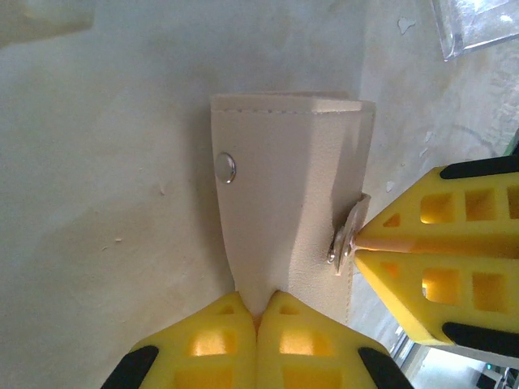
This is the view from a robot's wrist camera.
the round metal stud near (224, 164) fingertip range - 0.047 m
